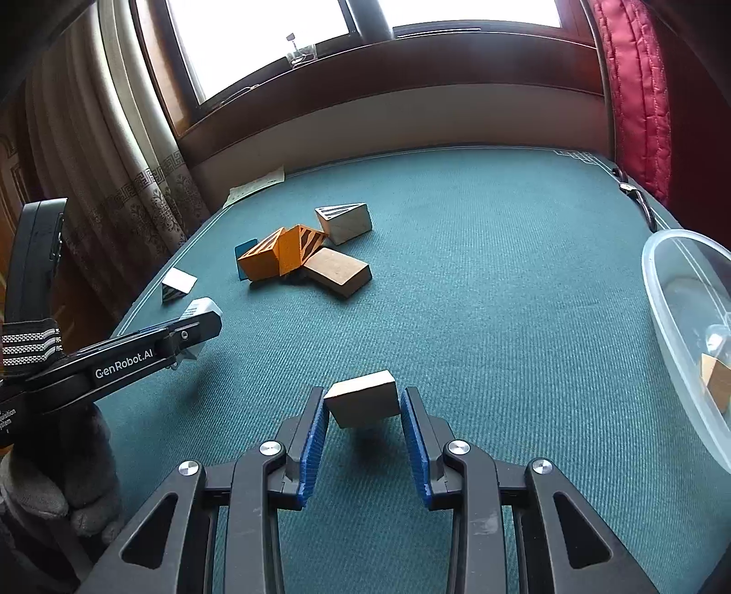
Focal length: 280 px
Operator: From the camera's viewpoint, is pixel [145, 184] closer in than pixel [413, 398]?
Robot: no
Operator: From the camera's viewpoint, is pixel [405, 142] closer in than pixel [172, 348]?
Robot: no
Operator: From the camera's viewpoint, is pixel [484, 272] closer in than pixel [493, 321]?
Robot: no
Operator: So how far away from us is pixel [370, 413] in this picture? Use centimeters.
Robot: 11.8
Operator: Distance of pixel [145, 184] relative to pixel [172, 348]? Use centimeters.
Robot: 73.4
